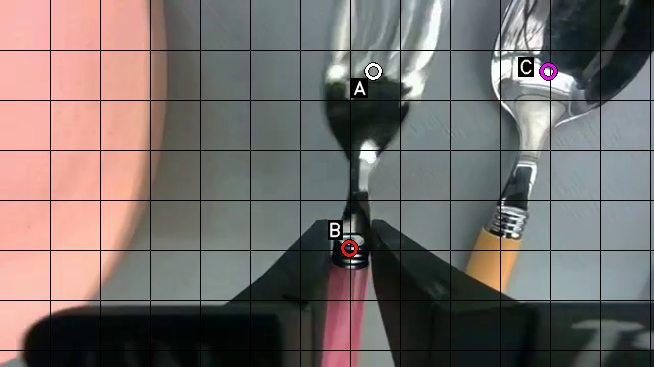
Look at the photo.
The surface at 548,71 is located 80 millimeters from the end effector's fingertips.
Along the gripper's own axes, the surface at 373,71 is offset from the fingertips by 3 millimeters right, 51 millimeters up and 15 millimeters forward.
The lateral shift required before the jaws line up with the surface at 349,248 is 5 millimeters left.
